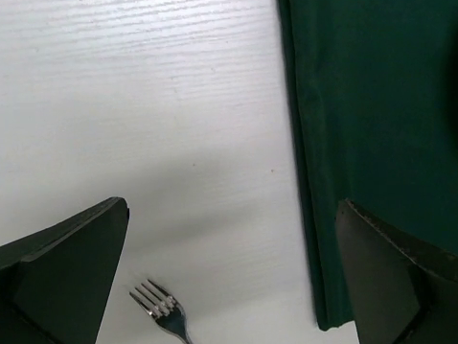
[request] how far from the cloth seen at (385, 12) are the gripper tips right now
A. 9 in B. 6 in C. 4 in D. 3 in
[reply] A.
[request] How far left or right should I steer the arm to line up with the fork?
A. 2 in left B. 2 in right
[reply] A.
